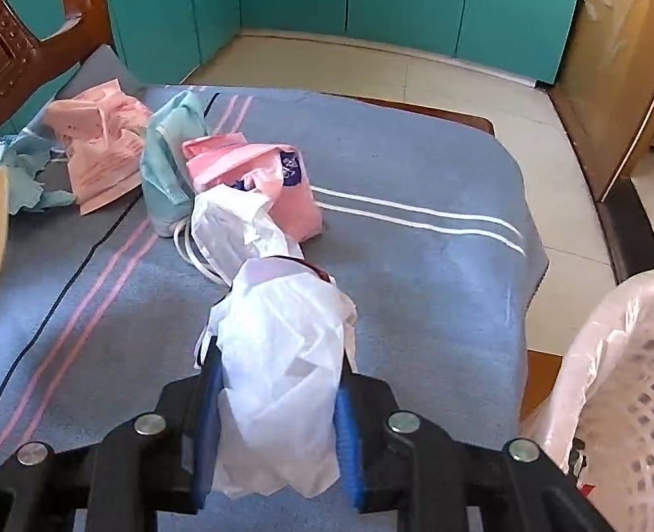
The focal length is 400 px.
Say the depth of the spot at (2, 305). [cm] 20.1 centimetres
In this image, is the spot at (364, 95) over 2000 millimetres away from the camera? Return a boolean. false
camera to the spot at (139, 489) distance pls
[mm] 56 millimetres
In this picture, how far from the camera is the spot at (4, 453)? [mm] 143 millimetres
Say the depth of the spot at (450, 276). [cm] 22.8 centimetres
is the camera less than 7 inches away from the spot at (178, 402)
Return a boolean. true
